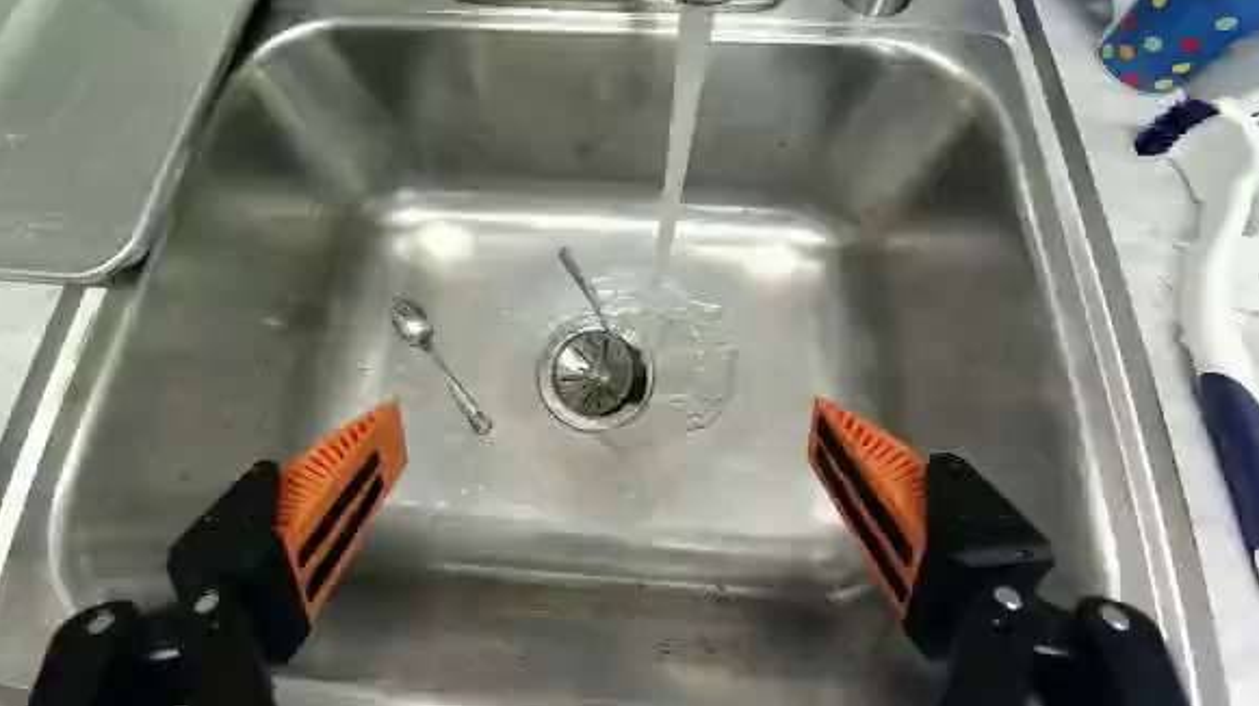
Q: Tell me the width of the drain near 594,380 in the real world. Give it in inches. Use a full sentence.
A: From the image, the width of the drain near 594,380 is estimated at 4.5 inches.
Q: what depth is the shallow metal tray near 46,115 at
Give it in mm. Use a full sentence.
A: The shallow metal tray near 46,115 appears at a camera distance of 354 millimetres.
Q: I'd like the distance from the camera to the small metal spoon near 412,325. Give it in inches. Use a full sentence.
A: From the lens, the small metal spoon near 412,325 is about 20.3 inches away.
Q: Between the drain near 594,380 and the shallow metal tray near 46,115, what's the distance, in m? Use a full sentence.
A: The drain near 594,380 and the shallow metal tray near 46,115 are 0.465 metres apart.
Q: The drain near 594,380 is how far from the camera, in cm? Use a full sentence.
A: The drain near 594,380 appears at a camera distance of 51.0 centimetres.
